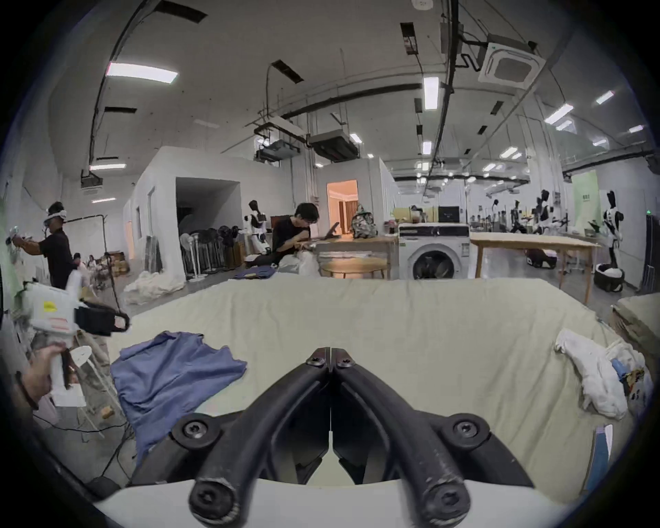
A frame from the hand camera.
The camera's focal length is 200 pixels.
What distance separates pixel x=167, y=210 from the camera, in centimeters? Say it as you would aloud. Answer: three hundred fourteen centimetres
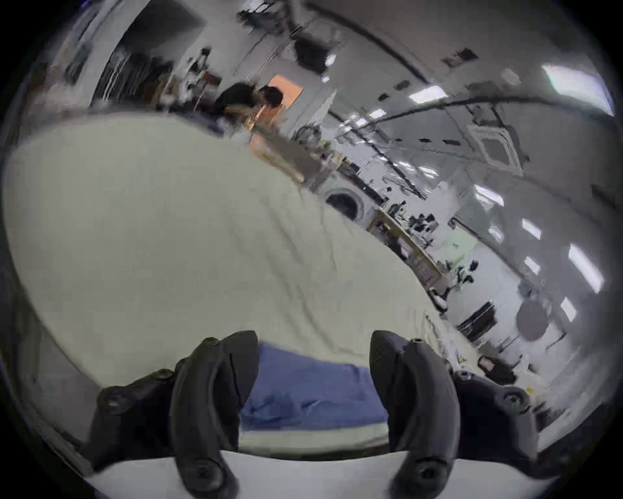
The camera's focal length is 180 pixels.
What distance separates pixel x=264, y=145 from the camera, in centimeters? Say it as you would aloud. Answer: one hundred fifty-seven centimetres
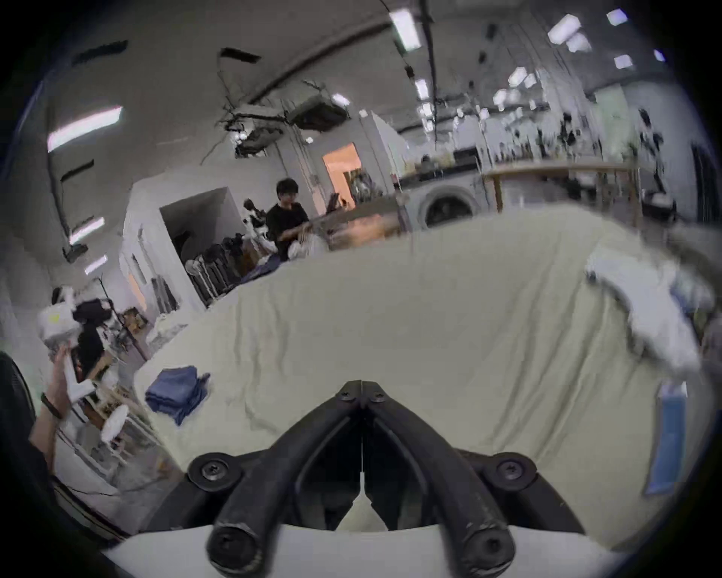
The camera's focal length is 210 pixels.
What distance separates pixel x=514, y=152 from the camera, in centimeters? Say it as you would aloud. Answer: five hundred thirty-seven centimetres
